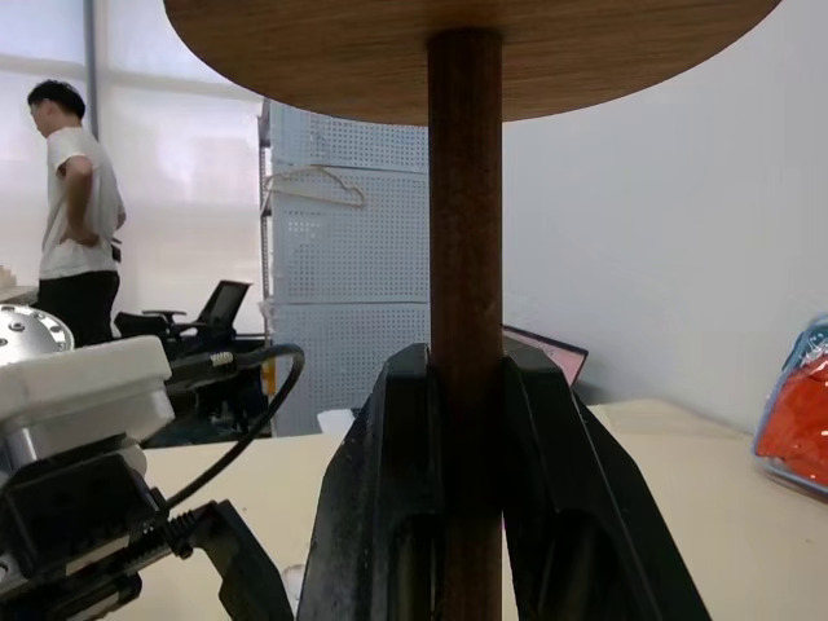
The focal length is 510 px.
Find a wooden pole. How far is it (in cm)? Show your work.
Pixel: (463, 57)
Opposite edges: (431, 325), (500, 325)
Size in pixels = 500 − 431 = 69 px
Real size ≈ 1.1 cm
Depth = focal length × real size ÷ size in pixels = 510 × 1.1 ÷ 69 = 8.1 cm
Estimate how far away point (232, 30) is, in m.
0.08
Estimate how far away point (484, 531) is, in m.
0.08
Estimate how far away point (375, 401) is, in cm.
7.6
